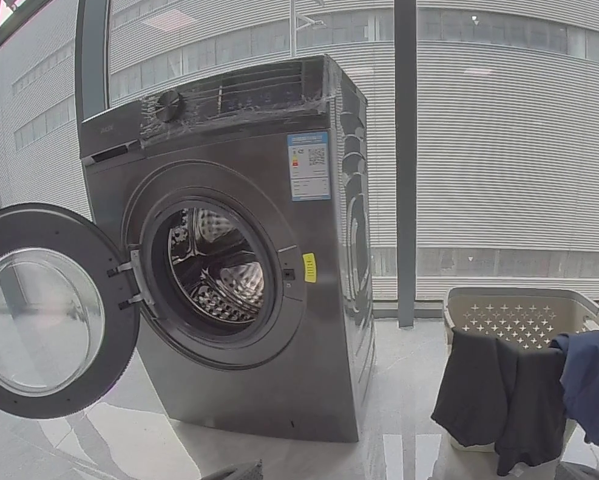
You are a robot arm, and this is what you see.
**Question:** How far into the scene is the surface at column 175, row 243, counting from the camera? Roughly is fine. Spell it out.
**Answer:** nine hundred eighty-one millimetres

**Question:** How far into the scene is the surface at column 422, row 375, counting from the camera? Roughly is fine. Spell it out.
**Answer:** eight hundred ninety-six millimetres

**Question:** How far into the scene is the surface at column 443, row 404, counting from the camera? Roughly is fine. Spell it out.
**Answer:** five hundred forty-one millimetres

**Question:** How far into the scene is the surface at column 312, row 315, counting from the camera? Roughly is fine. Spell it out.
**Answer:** six hundred seven millimetres

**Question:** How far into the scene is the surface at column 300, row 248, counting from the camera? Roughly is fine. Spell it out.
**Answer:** five hundred seventy-nine millimetres

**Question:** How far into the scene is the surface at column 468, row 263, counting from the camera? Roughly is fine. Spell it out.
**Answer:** one thousand two hundred twenty-eight millimetres

